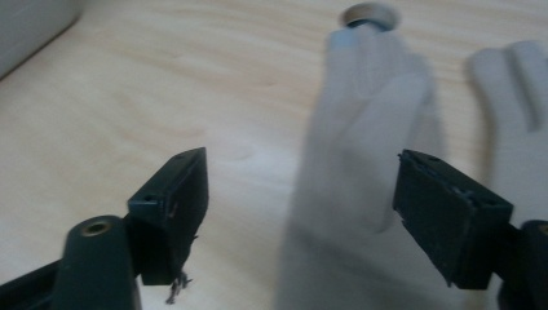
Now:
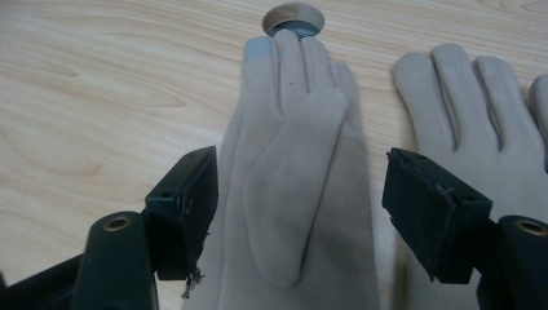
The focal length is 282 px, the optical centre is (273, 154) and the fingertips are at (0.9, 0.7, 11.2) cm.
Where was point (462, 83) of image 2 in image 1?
[539, 74]
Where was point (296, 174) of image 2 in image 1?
[381, 143]
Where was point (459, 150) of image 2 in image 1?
[535, 131]
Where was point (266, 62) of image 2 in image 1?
[349, 51]
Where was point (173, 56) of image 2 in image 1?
[262, 44]
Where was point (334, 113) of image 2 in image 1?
[414, 95]
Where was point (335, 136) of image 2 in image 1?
[415, 114]
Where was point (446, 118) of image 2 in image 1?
[520, 104]
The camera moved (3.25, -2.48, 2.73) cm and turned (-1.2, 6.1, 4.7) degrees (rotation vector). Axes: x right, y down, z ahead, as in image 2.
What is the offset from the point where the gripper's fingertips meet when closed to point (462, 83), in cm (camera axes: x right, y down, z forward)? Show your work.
In image 1: (539, 74)
Lens distortion: small
Without the rotation = (539, 74) rotated by (1.2, -6.1, -4.7) degrees = (482, 56)
Disparity in y = 56 - 83 = -27 px
Pixels from centre = 56 - 154 = -98 px
Depth = (focal length × move down - pixels from centre × move ahead) / disparity = (282 × (-2.48) - (-98) × 2.73) / (-27) = (-699.36 - (-267.54)) / (-27) = -431.82 / (-27) = 16.0 cm
Right of the camera = (x - centre x) × depth / focal length = (462 - 273) × 16.0 / 282 = 10.7 cm
Down from the camera = (y - centre y) × depth / focal length = (83 - 154) × 16.0 / 282 = -4.0 cm
Offset = (right, down, depth) - fingertips = (10.7, -4.0, 16.0) - (0.9, 0.7, 11.2) = (9.8, -4.7, 4.8) cm
Between the fingers? no
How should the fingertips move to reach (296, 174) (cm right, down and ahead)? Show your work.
In image 1: (381, 143)
Lens distortion: small
Without the rotation = (381, 143) rotated by (1.2, -6.1, -4.7) degrees = (347, 130)
Disparity in x = 347 - 296 = 51 px
Pixels from centre = 347 - 273 = 74 px
Depth = (focal length × move right - pixels from centre × move ahead) / disparity = (282 × 3.25 - 74 × 2.73) / 51 = (916.5 - 202.02) / 51 = 714.48 / 51 = 14.0 cm
Right of the camera = (x - centre x) × depth / focal length = (296 - 273) × 14.0 / 282 = 1.1 cm
Down from the camera = (y - centre y) × depth / focal length = (174 - 154) × 14.0 / 282 = 1.0 cm
Offset = (right, down, depth) - fingertips = (1.1, 1.0, 14.0) - (0.9, 0.7, 11.2) = (0.2, 0.3, 2.8) cm
Between the fingers? no
